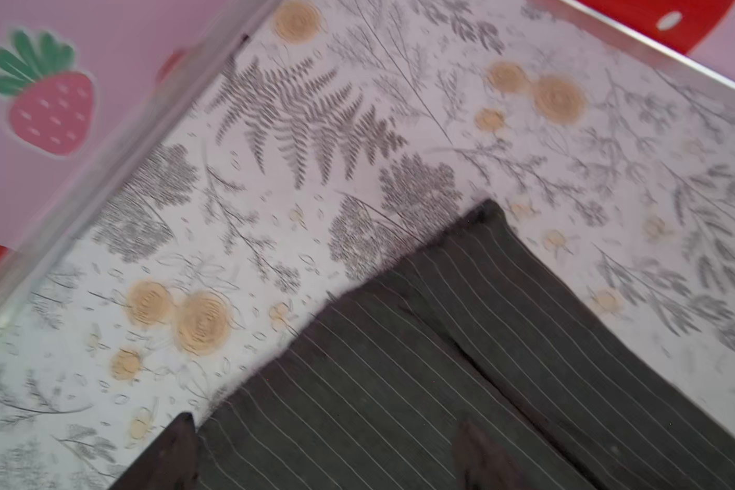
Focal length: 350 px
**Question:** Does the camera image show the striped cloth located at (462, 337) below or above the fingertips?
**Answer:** Above

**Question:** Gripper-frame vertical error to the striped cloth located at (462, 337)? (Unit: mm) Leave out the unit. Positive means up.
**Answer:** -70

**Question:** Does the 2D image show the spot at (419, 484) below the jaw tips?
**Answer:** Yes

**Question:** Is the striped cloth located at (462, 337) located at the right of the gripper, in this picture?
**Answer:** Yes

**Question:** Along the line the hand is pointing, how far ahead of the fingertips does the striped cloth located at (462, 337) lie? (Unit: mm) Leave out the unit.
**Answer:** 110

